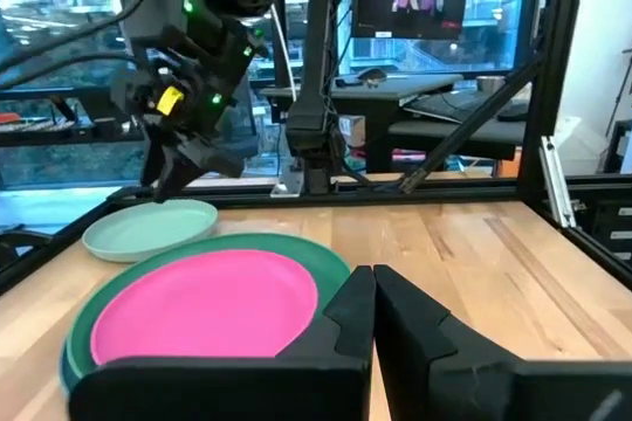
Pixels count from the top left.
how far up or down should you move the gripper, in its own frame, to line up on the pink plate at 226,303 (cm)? Down 15.8 centimeters.
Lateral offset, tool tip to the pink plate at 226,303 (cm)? Left 11.9 centimeters.
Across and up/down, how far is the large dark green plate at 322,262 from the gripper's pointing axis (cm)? Left 2.5 centimeters and down 13.7 centimeters.
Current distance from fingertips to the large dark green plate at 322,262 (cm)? 31.1 centimeters.
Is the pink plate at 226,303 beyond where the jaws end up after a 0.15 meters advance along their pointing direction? Yes.
